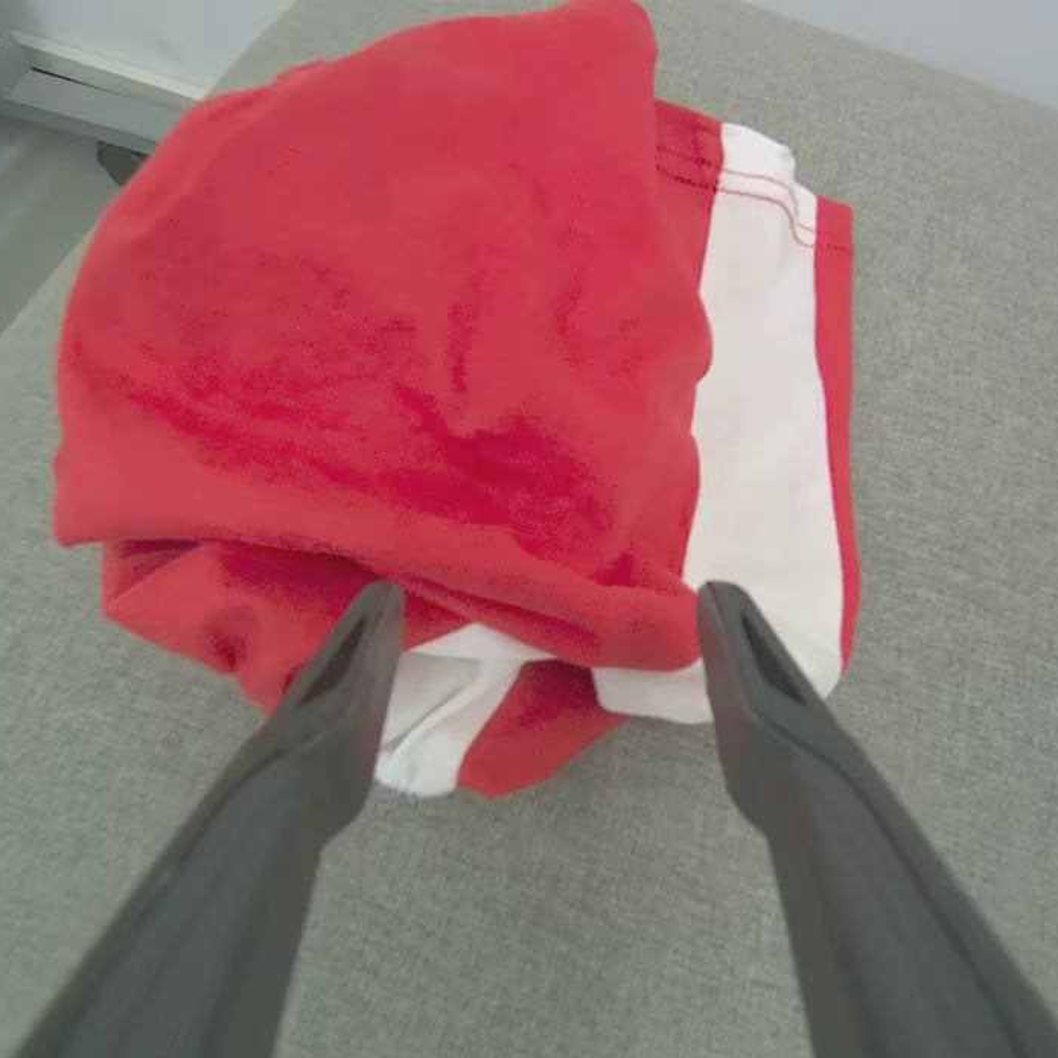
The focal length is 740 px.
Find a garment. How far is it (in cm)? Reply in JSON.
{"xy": [454, 347], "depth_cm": 13.2}
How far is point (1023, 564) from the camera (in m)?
0.176
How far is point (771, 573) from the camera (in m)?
0.151
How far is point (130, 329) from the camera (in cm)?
12.8
